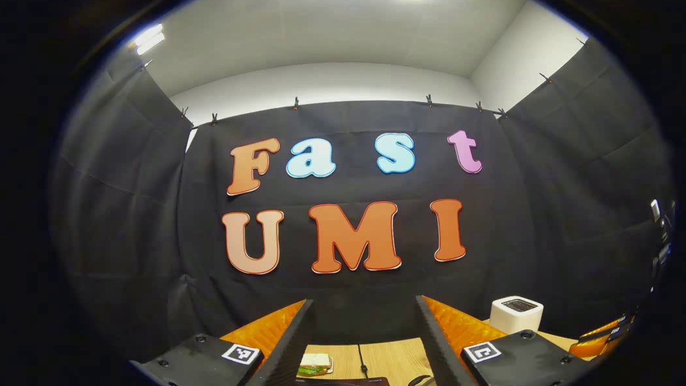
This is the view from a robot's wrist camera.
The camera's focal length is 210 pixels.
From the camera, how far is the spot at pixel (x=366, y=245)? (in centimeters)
Roughly 77.8 cm.
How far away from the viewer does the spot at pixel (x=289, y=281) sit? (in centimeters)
Approximately 74.8 cm.
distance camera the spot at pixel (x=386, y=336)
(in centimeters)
66.5 cm or so.
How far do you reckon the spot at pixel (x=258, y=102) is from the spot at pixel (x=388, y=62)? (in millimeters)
My estimate is 1717 mm.
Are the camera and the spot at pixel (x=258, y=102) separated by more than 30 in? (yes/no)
Yes
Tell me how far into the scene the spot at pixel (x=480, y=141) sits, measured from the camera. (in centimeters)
Its depth is about 93.1 cm.
